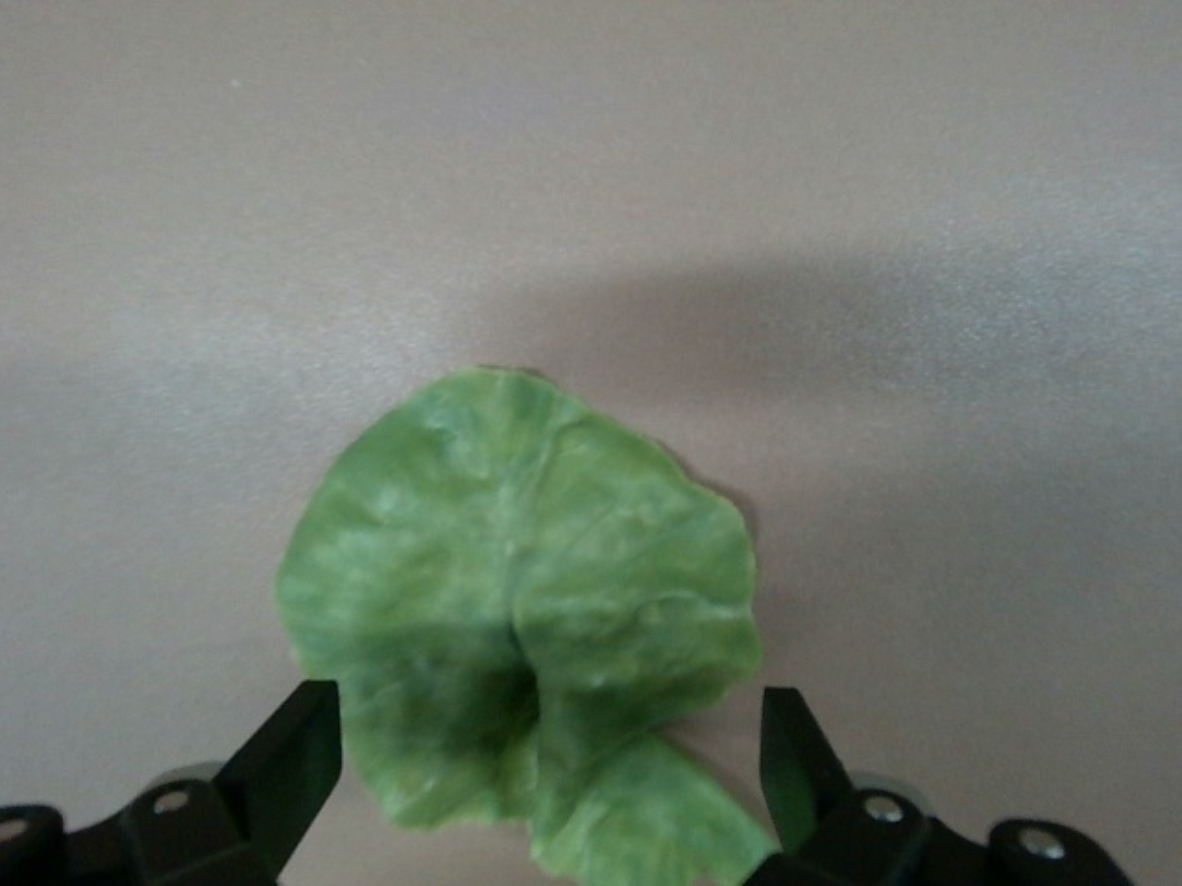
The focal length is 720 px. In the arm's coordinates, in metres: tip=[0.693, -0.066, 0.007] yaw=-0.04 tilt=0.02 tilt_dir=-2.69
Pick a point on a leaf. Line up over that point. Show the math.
Leaf: pixel (527, 611)
Where the gripper would land: (551, 721)
Gap right in the picture ≈ -0.005 m
Gap up in the picture ≈ 0.027 m
Picture right, in the arm's axes = (cos(yaw), sin(yaw)) = (cos(-0.04), sin(-0.04)) = (0.999, -0.040)
Picture up, in the arm's axes = (-sin(yaw), cos(yaw)) = (0.040, 0.999)
Move = gap right · picture right + gap up · picture up = -0.005 · (0.999, -0.040) + 0.027 · (0.040, 0.999) = (-0.004, 0.027) m
Goal = tip + move = (0.693, -0.066) + (-0.004, 0.027) = (0.689, -0.039) m
Length of the move = √((-0.004)² + 0.027²) = 0.027 m
Already lined up (within 0.02 m)? 0.027 ≥ 0.02, so no
